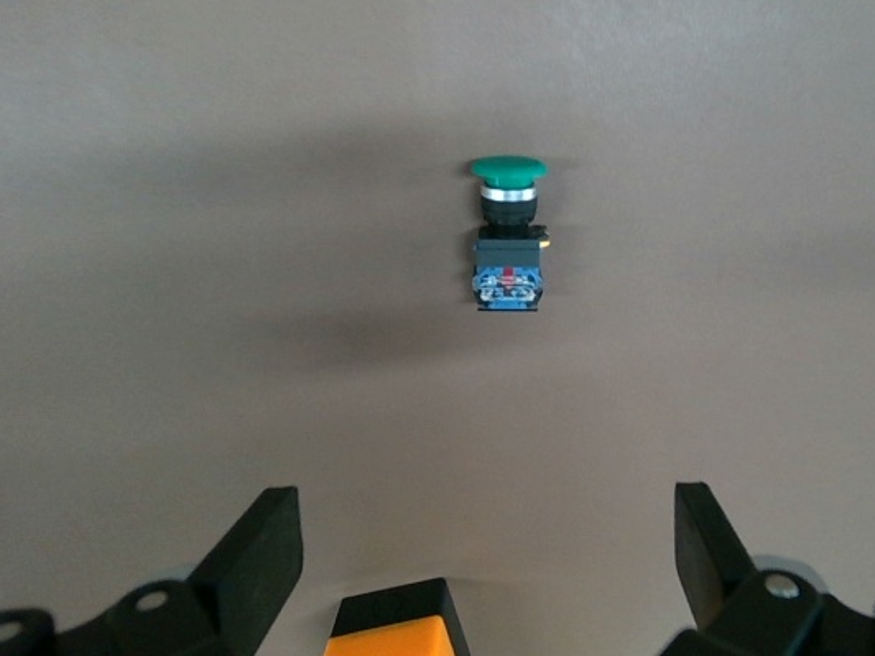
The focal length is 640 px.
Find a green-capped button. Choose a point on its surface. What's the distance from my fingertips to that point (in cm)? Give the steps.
Where the fingertips would meet: at (488, 495), depth ≈ 16.4 cm
Green-capped button: at (505, 171), depth ≈ 31.3 cm
Ahead = object depth - fingertip depth = 31.3 - 16.4 = 14.9 cm
Right of the fingertips ≈ -0.1 cm
Down from the fingertips ≈ -10.5 cm
Total distance = √(ahead² + right² + down²) = √(14.9² + (-0.1)² + (-10.5)²) = 18.2 cm
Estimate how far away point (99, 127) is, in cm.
32.9
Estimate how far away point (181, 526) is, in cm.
39.3
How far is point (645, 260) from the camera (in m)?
0.359
